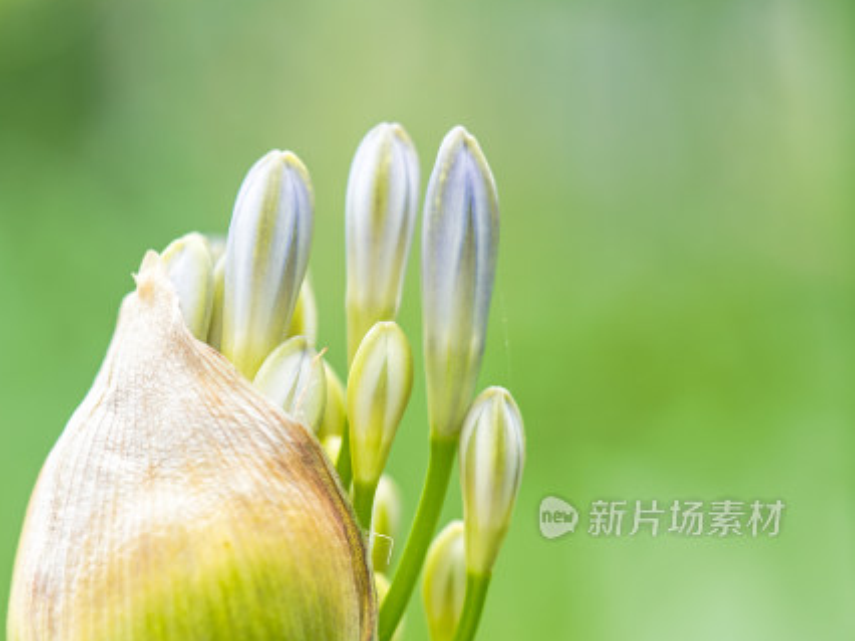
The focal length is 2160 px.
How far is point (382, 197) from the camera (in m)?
0.189
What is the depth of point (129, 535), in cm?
16.4
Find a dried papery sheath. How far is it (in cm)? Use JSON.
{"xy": [183, 611], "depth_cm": 16.2}
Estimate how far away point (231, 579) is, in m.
0.162
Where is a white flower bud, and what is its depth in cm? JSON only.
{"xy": [458, 276], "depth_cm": 18.6}
